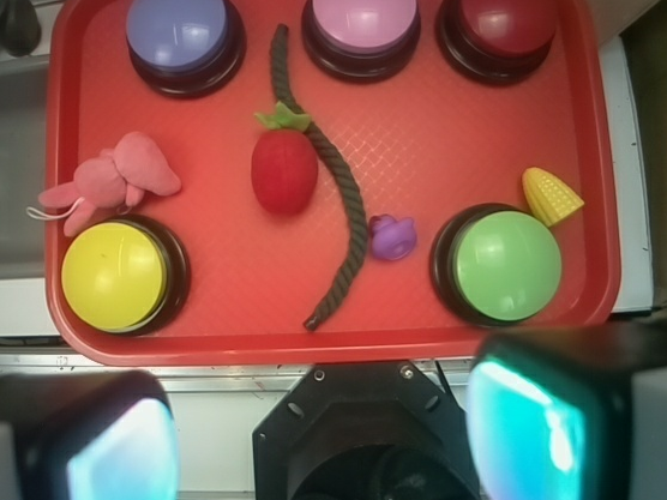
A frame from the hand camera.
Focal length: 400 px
> What distance is the spot at column 290, row 267 from the camera at?
0.287 metres
> What distance is the spot at column 485, row 315 from the camera at?
0.266 metres
> Estimate how far from the lens the spot at column 380, row 393 is.
0.277 metres
> The spot at column 452, row 284 is how far from the camera?
0.269 metres
